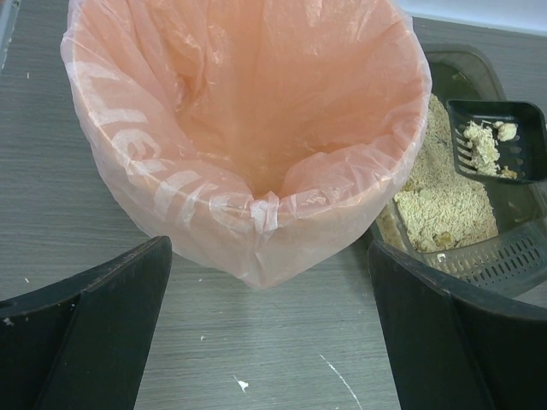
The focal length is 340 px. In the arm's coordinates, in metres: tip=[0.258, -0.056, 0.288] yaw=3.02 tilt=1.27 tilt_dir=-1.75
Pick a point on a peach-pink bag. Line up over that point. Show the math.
Peach-pink bag: at (249, 128)
Where the gripper would land: (247, 273)
Error right in the image: about 0.009 m
Error up in the image: about 0.190 m
Image right, in the arm's axes = (cos(yaw), sin(yaw)) = (cos(3.02), sin(3.02)) = (-0.993, 0.121)
Image up, in the arm's axes = (-sin(yaw), cos(yaw)) = (-0.121, -0.993)
Move = error right * image right + error up * image up = 0.009 * (-0.993, 0.121) + 0.190 * (-0.121, -0.993) = (-0.032, -0.188) m
Goal = tip + move = (0.258, -0.056) + (-0.032, -0.188) = (0.226, -0.244) m
Length of the move = sqrt((-0.032)^2 + (-0.188)^2) = 0.191 m
Lined up before the move (within 0.02 m)? 0.191 >= 0.02, so no
